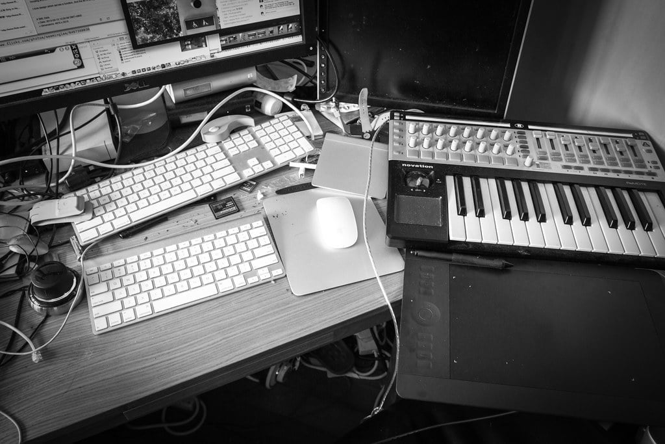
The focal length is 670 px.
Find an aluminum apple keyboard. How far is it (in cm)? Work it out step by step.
Location: (188, 177)
Edge pixels: (74, 223), (301, 134)
Apparent span = sqrt((301 - 74)^2 + (223 - 134)^2) = 244 px
Actual span ≈ 38.1 cm
Distance = focal length * actual span / apparent span = 670 * 38.1 / 244 = 104.6 cm
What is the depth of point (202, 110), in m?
1.144
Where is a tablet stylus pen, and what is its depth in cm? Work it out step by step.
Location: (464, 259)
Edge pixels: (411, 251), (512, 266)
Apparent span = sqrt((512 - 411)^2 + (266 - 251)^2) = 102 px
Actual span ≈ 14.5 cm
Distance = focal length * actual span / apparent span = 670 * 14.5 / 102 = 95.2 cm
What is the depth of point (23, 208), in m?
1.012
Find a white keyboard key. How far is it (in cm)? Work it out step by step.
Location: (559, 220)
Edge pixels: (546, 184), (573, 250)
Apparent span = sqrt((573 - 546)^2 + (250 - 184)^2) = 71 px
Actual span ≈ 10.4 cm
Distance = focal length * actual span / apparent span = 670 * 10.4 / 71 = 98.1 cm
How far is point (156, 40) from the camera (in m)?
0.995
